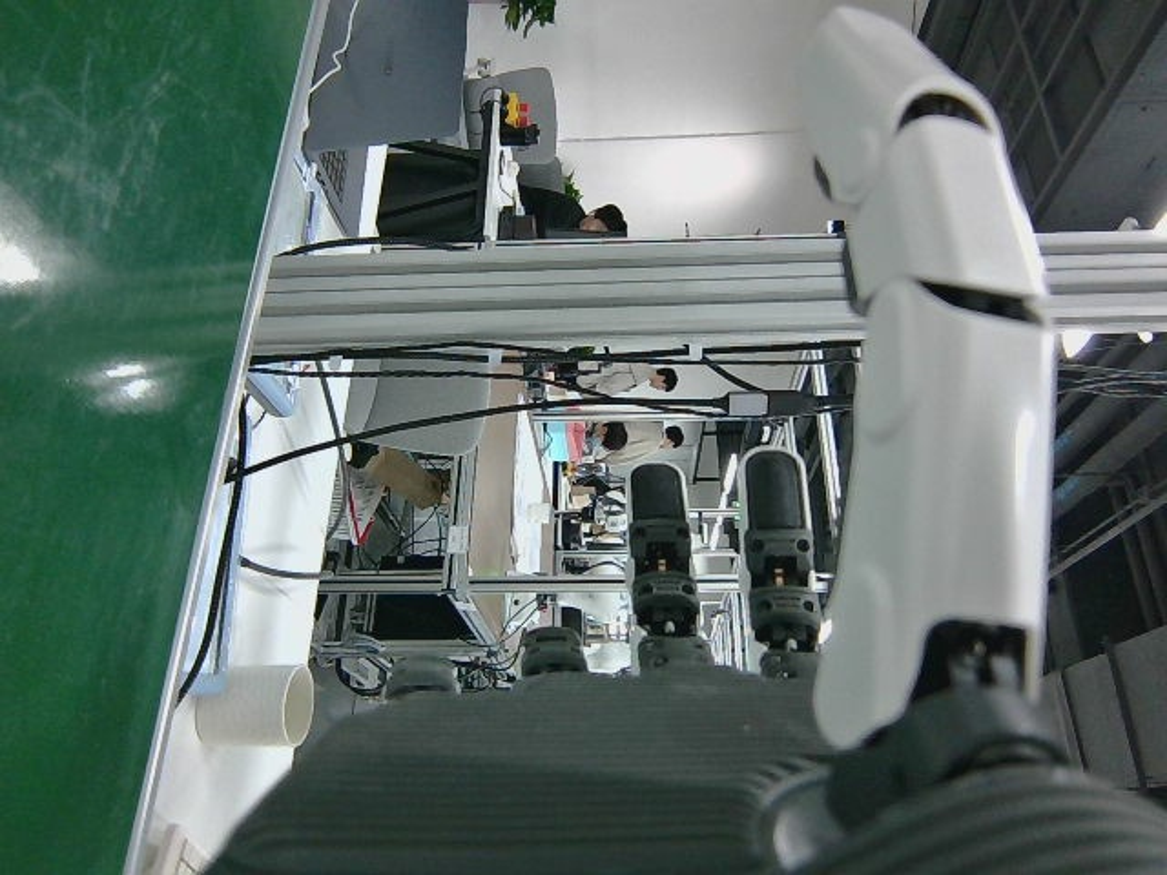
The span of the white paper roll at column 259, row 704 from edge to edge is eight centimetres.
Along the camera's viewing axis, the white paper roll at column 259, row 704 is eighty-six centimetres out.
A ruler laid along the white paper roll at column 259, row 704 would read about thirteen centimetres.
